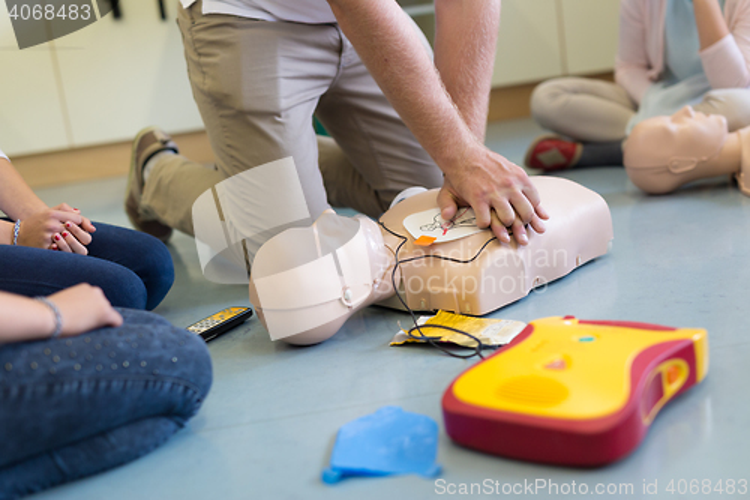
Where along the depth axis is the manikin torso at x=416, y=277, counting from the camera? Depth: 1.3 meters.
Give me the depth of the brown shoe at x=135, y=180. Around 1.9 meters.
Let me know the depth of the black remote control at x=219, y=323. The black remote control at x=219, y=323 sits about 1.4 meters away.
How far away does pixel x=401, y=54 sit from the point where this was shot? Close to 1.3 meters.
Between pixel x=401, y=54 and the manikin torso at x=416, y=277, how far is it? Roughly 0.3 meters.
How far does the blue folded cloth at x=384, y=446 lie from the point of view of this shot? Around 1.0 meters.
